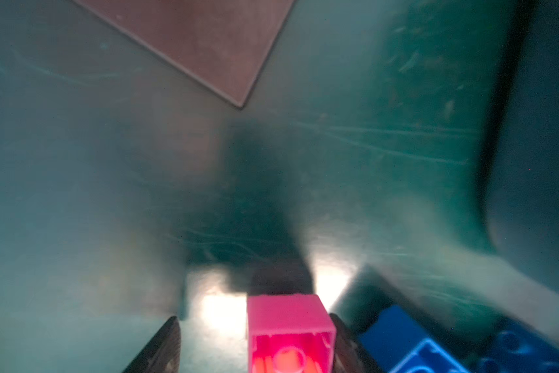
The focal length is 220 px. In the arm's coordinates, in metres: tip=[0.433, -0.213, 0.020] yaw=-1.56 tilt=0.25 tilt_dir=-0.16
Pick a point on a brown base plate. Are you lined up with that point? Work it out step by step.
Brown base plate: at (196, 33)
Where the gripper would land: (251, 317)
Error right in the picture: about -0.018 m
Error up in the picture: about 0.102 m
Picture right, in the arm's axes = (cos(yaw), sin(yaw)) = (cos(-1.56), sin(-1.56)) = (0.011, -1.000)
Picture up, in the arm's axes = (-sin(yaw), cos(yaw)) = (1.000, 0.011)
Move = error right * picture right + error up * picture up = -0.018 * (0.011, -1.000) + 0.102 * (1.000, 0.011) = (0.102, 0.019) m
Target = tip + move = (0.433, -0.213) + (0.102, 0.019) = (0.535, -0.194) m
Distance to move = sqrt(0.102^2 + 0.019^2) = 0.104 m
Lined up (within 0.02 m)? 0.104 >= 0.02, so no
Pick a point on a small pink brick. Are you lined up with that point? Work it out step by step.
Small pink brick: at (289, 332)
Where the gripper would land: (251, 317)
Error right in the picture: about 0.014 m
Error up in the picture: about 0.005 m, after correcting for the viewing angle (in raw pixels, the point is below the landing spot)
Picture right, in the arm's axes = (cos(yaw), sin(yaw)) = (cos(-1.56), sin(-1.56)) = (0.011, -1.000)
Picture up, in the arm's axes = (-sin(yaw), cos(yaw)) = (1.000, 0.011)
Move = error right * picture right + error up * picture up = 0.014 * (0.011, -1.000) + 0.005 * (1.000, 0.011) = (0.005, -0.014) m
Target = tip + move = (0.433, -0.213) + (0.005, -0.014) = (0.438, -0.227) m
Distance to move = sqrt(0.005^2 + (-0.014)^2) = 0.015 m
Lined up (within 0.02 m)? 0.015 < 0.02, so yes
